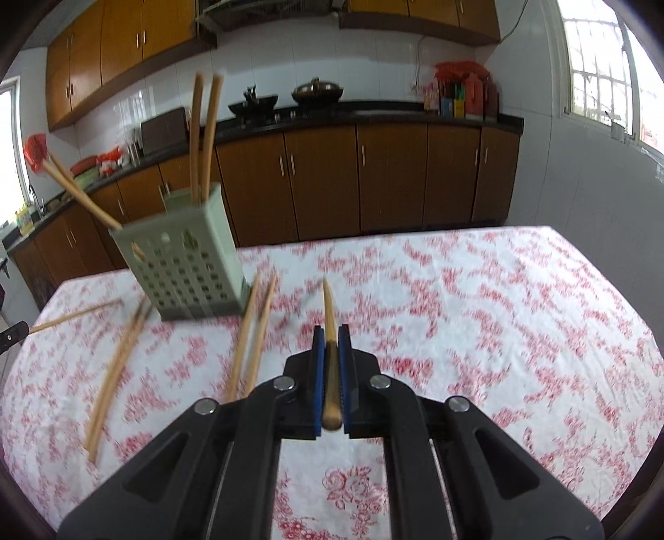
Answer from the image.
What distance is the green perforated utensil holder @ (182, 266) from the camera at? approximately 237 mm
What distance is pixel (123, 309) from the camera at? approximately 301 mm
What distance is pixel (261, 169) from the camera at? approximately 1258 mm
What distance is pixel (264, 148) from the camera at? approximately 1193 mm
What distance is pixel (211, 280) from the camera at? approximately 255 mm
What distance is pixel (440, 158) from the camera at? approximately 1292 mm
